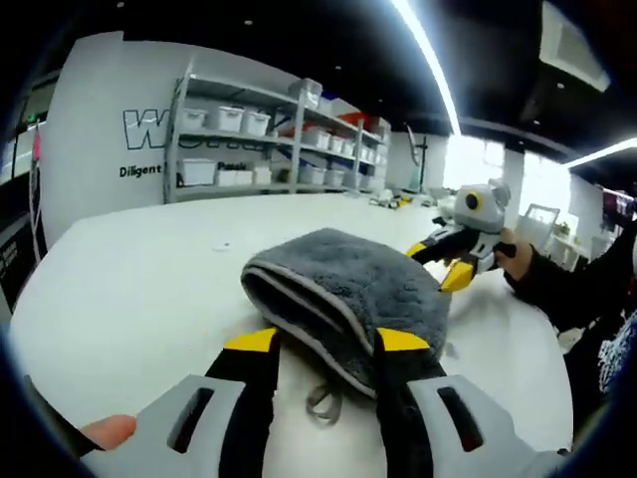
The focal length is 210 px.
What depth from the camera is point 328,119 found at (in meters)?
2.927

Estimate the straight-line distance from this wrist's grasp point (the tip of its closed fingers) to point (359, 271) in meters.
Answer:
0.064

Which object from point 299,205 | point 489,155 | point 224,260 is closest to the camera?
point 224,260

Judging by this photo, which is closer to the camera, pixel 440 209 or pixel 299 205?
pixel 299 205

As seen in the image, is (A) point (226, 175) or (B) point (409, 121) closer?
(A) point (226, 175)

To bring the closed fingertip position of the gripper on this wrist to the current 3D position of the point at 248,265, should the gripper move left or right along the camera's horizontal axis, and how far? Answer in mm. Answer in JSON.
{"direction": "left", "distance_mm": 61}

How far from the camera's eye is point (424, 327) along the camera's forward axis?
0.139 m

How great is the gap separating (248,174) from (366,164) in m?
3.234

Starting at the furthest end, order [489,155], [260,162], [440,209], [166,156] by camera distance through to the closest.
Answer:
1. [489,155]
2. [260,162]
3. [166,156]
4. [440,209]

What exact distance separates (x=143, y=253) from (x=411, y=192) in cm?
204.1

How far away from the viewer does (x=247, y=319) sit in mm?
198

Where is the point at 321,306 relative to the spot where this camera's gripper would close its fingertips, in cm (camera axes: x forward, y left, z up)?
(1.6, -0.3, 0.4)

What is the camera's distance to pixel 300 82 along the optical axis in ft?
7.801

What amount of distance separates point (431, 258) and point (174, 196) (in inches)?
79.63

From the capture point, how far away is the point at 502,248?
0.751 feet

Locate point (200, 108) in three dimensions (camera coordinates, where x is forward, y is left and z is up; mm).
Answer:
(1863, 1453, 1563)

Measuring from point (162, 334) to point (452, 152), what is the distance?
6.692m

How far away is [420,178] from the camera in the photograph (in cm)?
205.4

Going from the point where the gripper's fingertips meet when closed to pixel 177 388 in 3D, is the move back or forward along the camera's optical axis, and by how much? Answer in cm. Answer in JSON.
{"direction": "back", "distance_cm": 7.1}

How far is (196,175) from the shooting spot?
74.06 inches

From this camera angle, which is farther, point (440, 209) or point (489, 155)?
point (489, 155)

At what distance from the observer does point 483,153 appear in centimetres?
427.8

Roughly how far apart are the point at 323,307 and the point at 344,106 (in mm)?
4888

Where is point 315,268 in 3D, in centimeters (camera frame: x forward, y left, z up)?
(16.4, 0.5, -2.3)

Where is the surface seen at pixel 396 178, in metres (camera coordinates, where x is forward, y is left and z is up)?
(6.034, -2.297, 1.837)

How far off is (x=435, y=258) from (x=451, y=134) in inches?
259.45

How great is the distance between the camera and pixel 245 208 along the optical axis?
745 millimetres
